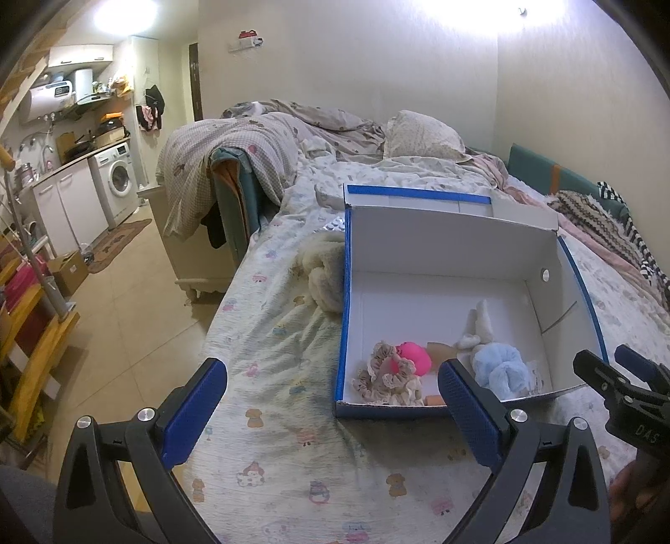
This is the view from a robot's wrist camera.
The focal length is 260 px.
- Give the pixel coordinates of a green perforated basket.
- No green perforated basket in view
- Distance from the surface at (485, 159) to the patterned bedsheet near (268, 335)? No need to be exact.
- Around 1266 millimeters
